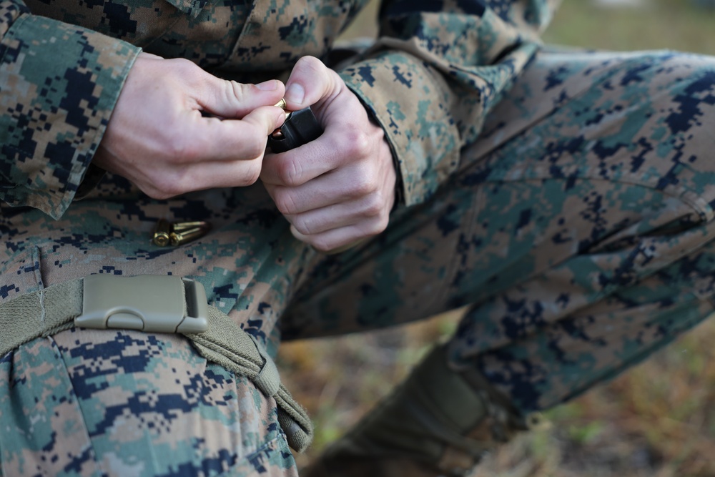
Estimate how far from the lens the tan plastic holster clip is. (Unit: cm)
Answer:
63.7 centimeters
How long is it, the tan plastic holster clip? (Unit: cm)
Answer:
7.8 centimeters
